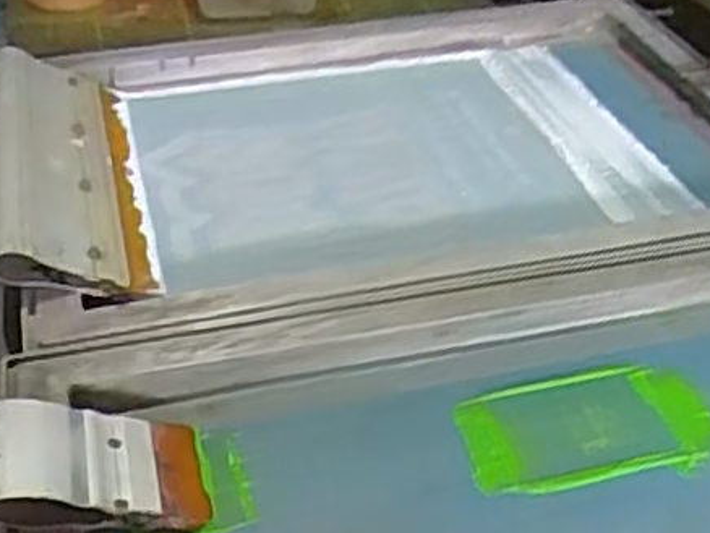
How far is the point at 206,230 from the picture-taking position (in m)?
0.855

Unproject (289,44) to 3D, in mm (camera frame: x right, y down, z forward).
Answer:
(-69, -235, 1111)

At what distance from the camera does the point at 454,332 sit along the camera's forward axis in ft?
2.358

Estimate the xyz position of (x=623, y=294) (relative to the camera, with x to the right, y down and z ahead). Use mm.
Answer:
(195, 20, 746)

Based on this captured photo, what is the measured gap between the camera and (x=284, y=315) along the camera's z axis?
2.333 ft

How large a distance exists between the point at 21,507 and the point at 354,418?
213 millimetres

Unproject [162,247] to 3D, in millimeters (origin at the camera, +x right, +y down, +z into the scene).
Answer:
(-154, -15, 835)

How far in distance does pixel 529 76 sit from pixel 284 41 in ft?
0.863

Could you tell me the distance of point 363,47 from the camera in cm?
109.8

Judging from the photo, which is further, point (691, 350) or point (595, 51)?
point (595, 51)

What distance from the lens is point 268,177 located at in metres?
0.904

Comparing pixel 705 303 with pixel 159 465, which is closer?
pixel 159 465

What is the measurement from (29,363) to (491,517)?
0.315 m

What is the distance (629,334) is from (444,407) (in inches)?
6.02

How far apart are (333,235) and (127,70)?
1.056 feet

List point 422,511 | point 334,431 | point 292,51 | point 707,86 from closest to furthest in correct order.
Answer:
point 422,511
point 334,431
point 707,86
point 292,51

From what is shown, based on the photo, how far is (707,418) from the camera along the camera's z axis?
658 millimetres

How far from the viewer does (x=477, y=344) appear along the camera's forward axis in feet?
2.351

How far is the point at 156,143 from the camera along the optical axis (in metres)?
0.964

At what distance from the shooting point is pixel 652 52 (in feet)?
3.491

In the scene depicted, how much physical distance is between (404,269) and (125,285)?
0.200m

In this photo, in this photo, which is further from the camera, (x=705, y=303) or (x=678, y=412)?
(x=705, y=303)

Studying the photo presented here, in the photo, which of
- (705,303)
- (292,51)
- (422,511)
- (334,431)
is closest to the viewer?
(422,511)
